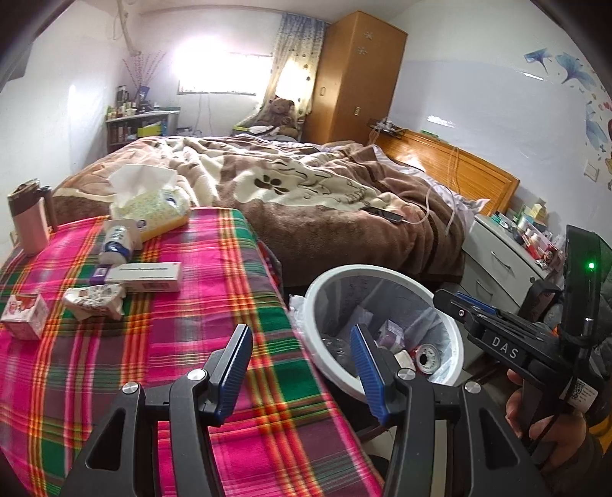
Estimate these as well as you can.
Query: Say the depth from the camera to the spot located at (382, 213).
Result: 78.4 centimetres
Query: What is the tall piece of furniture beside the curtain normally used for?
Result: It is normally used for storing clothes and other belongings.
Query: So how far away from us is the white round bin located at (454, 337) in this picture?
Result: 28.6 centimetres
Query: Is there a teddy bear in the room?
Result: Yes, a teddy bear is sitting near the window.
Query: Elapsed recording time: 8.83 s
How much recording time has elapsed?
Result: 8.83 s
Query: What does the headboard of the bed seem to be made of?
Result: Wood
